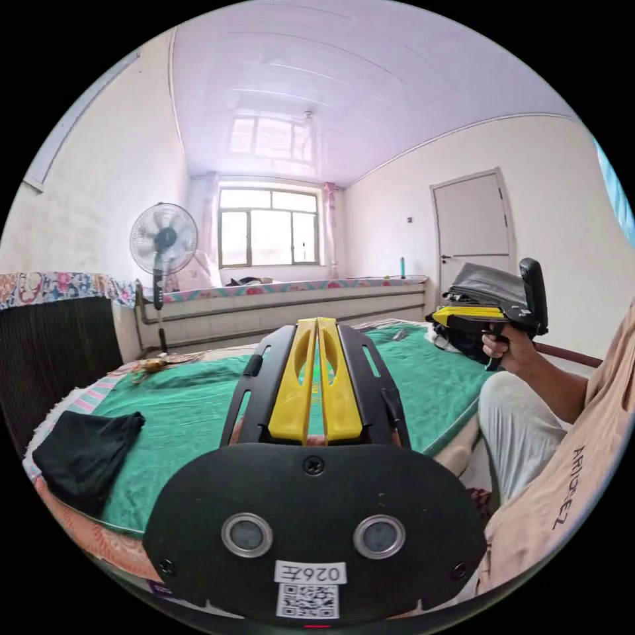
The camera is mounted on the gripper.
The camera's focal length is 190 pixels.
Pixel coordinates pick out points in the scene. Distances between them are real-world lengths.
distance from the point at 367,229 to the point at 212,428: 13.4 ft
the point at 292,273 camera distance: 12.8 ft
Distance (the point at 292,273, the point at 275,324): 7.8 ft
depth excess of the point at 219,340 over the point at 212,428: 3.9 ft
